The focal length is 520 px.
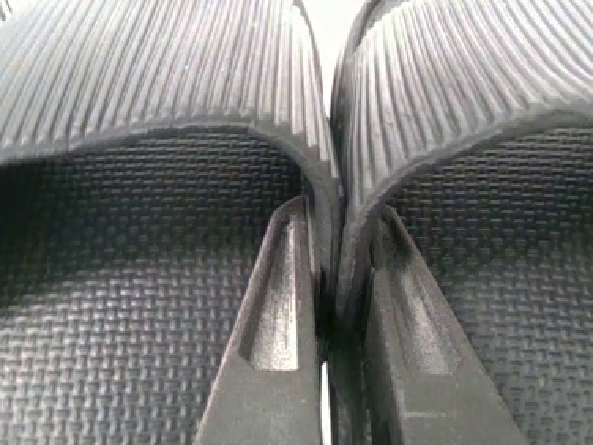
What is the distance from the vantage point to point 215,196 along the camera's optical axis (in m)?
0.13

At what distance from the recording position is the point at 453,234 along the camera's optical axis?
0.12 meters

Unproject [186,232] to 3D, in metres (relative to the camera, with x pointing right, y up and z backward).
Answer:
(-0.027, -0.003, -0.126)

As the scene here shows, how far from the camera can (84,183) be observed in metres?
0.13

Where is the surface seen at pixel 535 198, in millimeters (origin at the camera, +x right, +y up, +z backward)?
(60, 6, -130)

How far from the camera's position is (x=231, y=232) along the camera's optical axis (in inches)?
4.98

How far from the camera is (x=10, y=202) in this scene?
4.65 inches

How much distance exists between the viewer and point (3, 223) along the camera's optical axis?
11.4cm

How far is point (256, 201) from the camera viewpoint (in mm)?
130

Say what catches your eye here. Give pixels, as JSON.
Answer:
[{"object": "dark slippers", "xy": [111, 100]}]

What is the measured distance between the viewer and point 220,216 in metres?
0.13
